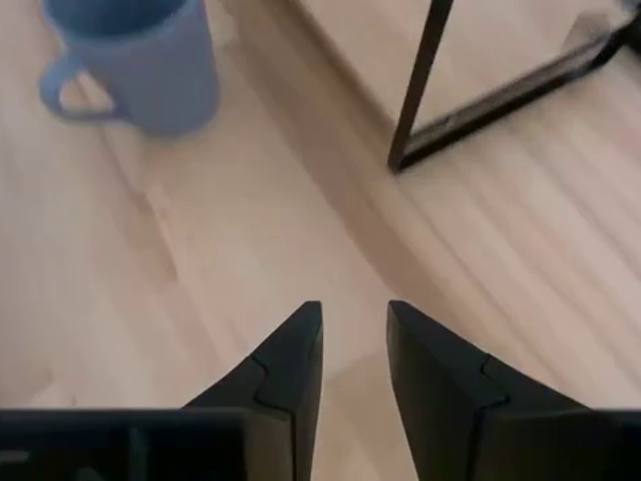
- the point at (325, 313) observed depth: 27 centimeters
- camera range to the point at (55, 302): 28 centimeters
- viewer distance to the point at (293, 155): 32 centimeters
- the point at (363, 311) depth: 27 centimeters
- measured distance the point at (363, 311) to the point at (330, 243): 5 centimeters
- Euclidean distance the point at (293, 155) to the point at (55, 302): 19 centimeters
